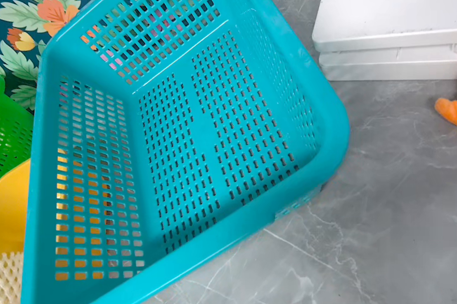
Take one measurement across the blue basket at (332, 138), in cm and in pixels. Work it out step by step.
True span ≈ 25.8 cm
Edge pixels: (29, 205), (293, 31)
Span in the image = sqrt((293 - 29)^2 + (205 - 31)^2) = 316 px
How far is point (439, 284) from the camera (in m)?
0.199
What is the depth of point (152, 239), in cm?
30.8
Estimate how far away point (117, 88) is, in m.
0.397
